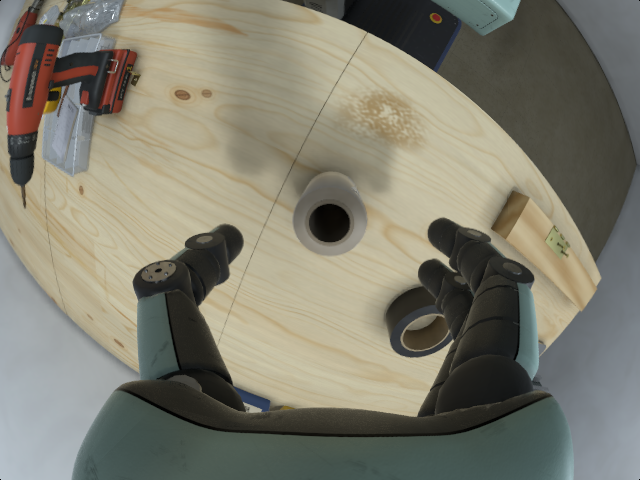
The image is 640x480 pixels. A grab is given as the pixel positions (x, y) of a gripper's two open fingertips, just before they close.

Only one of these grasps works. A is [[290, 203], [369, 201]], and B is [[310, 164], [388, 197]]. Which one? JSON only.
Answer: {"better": "A", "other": "slips"}

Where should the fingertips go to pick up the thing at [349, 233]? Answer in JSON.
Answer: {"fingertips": [[287, 209], [374, 215]]}

